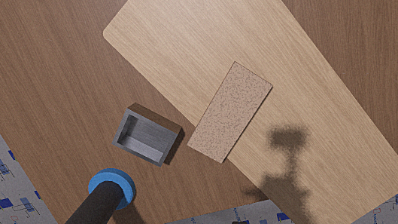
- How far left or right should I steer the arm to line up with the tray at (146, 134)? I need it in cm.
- left 15.9cm
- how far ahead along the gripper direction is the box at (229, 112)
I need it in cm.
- 28.4cm
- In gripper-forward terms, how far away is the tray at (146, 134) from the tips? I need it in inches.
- 12.0in
